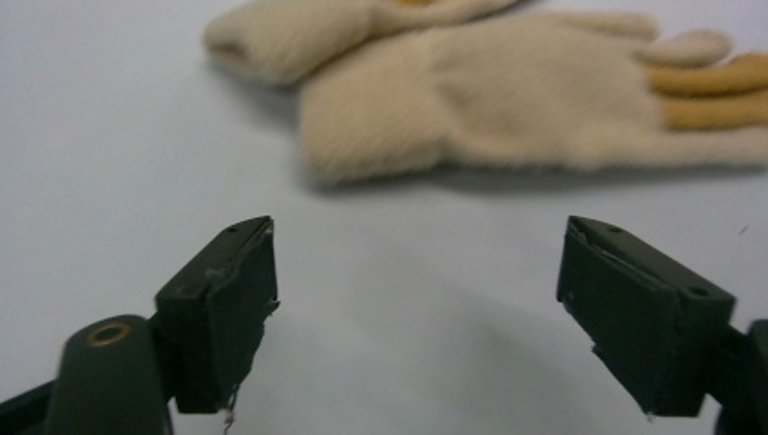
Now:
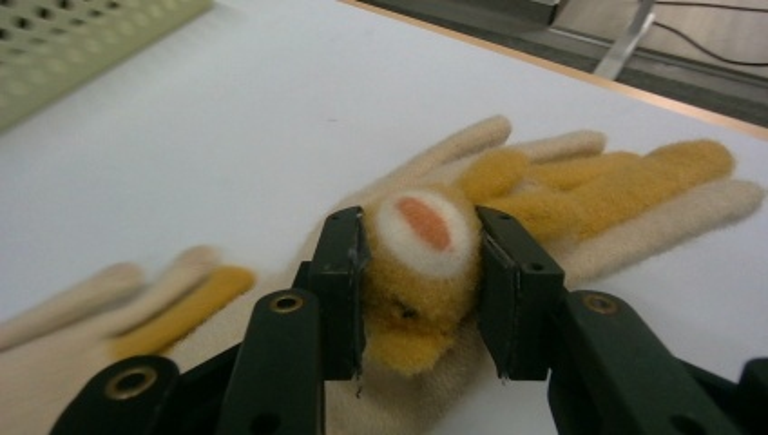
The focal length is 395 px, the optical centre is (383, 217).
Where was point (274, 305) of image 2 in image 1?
on the gripper
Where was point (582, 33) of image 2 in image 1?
out of view
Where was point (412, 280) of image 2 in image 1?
out of view
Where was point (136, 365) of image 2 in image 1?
on the gripper
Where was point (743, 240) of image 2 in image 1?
out of view
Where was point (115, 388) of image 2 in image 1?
on the gripper
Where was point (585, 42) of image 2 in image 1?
out of view
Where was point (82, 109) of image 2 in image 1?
out of view
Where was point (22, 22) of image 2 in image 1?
out of view
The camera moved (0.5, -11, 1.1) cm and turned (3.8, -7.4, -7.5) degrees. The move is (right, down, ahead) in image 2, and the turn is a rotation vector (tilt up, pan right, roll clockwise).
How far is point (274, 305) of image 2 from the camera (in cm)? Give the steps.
Same point in image 1: it moves with the camera, so can't triangulate
Depth by eye ≈ 6.9 cm
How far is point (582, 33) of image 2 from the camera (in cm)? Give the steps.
Same point in image 1: out of view, so can't triangulate
Depth by eye ≈ 139.2 cm
